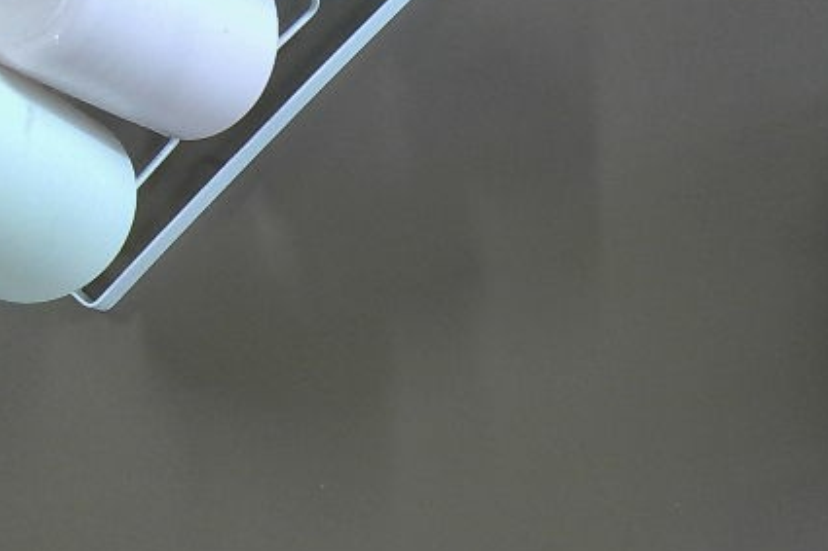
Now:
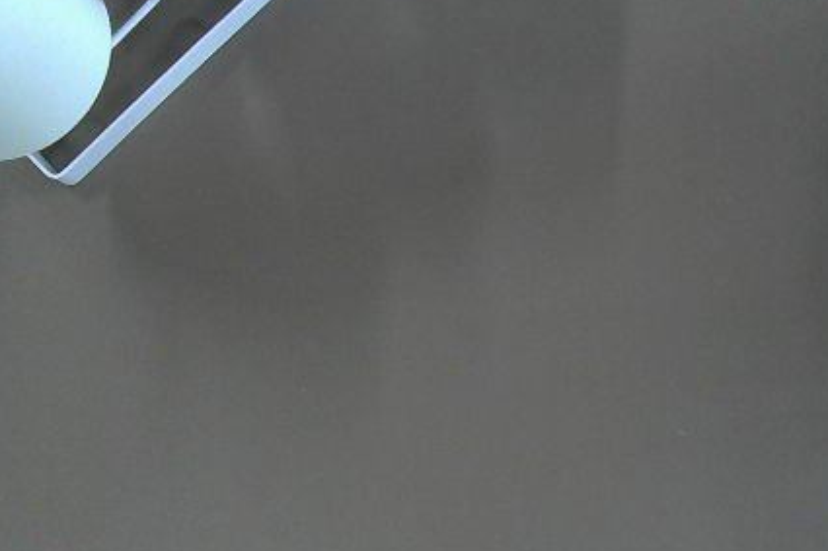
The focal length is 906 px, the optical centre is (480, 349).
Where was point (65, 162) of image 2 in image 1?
[100, 292]
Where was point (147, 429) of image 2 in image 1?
[181, 529]
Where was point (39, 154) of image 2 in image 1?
[81, 290]
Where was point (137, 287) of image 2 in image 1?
[168, 399]
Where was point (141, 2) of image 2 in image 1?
[159, 150]
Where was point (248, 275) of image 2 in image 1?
[268, 382]
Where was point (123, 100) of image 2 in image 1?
[151, 232]
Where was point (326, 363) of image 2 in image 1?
[342, 458]
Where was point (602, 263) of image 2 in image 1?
[592, 351]
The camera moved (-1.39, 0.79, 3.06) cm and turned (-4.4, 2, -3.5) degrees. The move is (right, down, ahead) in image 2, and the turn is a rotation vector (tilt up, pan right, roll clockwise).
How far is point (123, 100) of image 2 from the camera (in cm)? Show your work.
Match in image 1: (151, 232)
Lens distortion: small
Without the rotation = (151, 232) rotated by (4.4, -2, 3.5) degrees = (120, 137)
Parallax in y = 137 - 100 = 37 px
Pixels from centre = 137 - 349 = -212 px
Depth = (focal length * move down - pixels from centre * move ahead) / parallax = (906 * 0.79 - (-212) * 3.06) / 37 = (715.74 - (-648.72)) / 37 = 1364.46 / 37 = 36.9 cm
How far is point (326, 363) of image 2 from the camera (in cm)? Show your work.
Match in image 1: (342, 458)
Lens distortion: small
Without the rotation = (342, 458) rotated by (4.4, -2, 3.5) degrees = (306, 379)
Parallax in x = 306 - 326 = -20 px
Pixels from centre = 306 - 480 = -174 px
Depth = (focal length * move right - pixels from centre * move ahead) / parallax = (906 * (-1.39) - (-174) * 3.06) / (-20) = (-1259.34 - (-532.44)) / (-20) = -726.9 / (-20) = 36.3 cm
